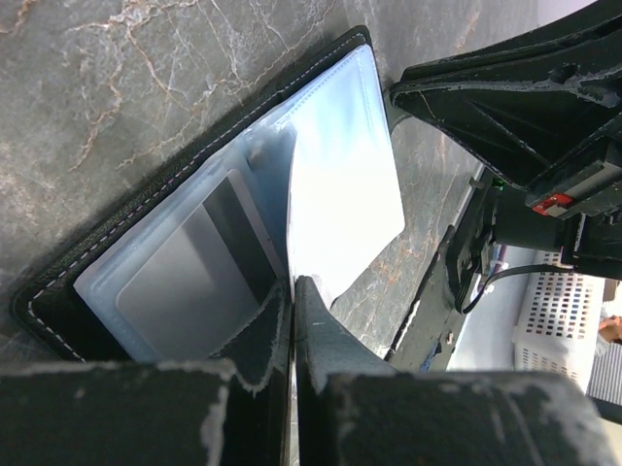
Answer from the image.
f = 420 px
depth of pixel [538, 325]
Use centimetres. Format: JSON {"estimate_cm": 65.9}
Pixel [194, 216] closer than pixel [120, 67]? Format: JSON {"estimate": false}
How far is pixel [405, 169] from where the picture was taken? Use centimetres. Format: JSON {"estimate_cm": 24.9}
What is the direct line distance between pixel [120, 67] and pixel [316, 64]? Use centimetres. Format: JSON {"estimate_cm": 7.9}
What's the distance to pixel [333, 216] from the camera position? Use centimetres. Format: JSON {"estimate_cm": 17.3}
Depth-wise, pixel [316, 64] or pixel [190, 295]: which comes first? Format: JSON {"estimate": "pixel [190, 295]"}
